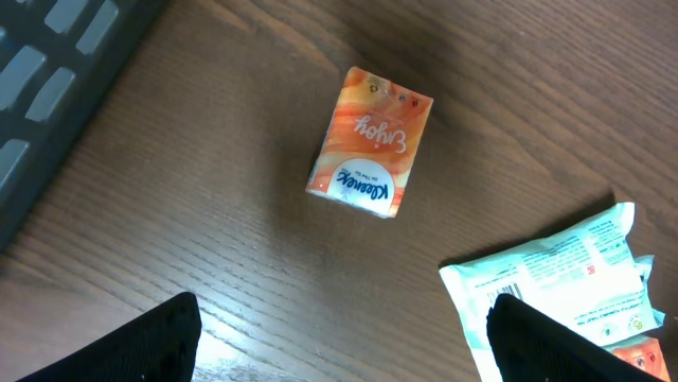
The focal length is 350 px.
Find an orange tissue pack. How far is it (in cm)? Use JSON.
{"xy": [366, 159], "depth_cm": 19.2}
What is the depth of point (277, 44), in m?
0.217
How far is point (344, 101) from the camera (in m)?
0.195
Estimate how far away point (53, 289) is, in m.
0.192
